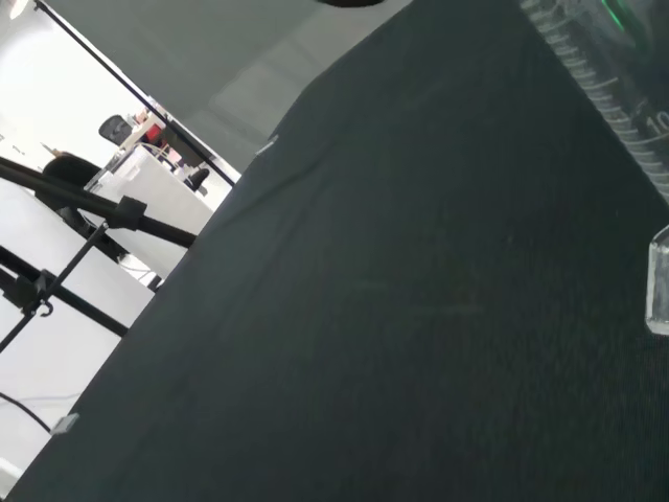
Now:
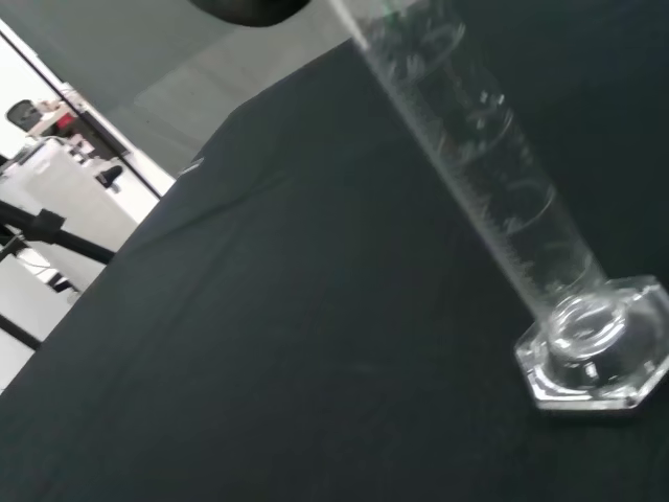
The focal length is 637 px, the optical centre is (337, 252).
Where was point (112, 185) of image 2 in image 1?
[199, 188]
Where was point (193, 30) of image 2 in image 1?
[265, 23]
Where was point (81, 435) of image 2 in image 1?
[165, 412]
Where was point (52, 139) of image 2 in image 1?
[141, 146]
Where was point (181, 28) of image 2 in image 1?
[253, 22]
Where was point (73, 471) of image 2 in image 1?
[158, 448]
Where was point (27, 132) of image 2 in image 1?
[119, 145]
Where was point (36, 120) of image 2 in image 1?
[127, 134]
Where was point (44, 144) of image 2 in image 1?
[133, 151]
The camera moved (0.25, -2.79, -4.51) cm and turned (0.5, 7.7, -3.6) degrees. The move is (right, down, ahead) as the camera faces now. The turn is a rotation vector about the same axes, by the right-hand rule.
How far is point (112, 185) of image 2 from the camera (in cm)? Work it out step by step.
In image 1: (199, 188)
Lens distortion: small
With the camera's turn undone = (199, 188) rotated by (-0.5, -7.7, 3.6) degrees = (111, 180)
Shift in y = 180 - 185 = -5 px, too small to triangulate
Estimated depth ~ 334.8 cm
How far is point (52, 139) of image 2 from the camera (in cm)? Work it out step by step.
In image 1: (141, 146)
Lens distortion: small
With the camera's turn undone = (141, 146) rotated by (-0.5, -7.7, 3.6) degrees = (51, 131)
Shift in y = 131 - 139 = -8 px, too small to triangulate
Estimated depth ~ 252.5 cm
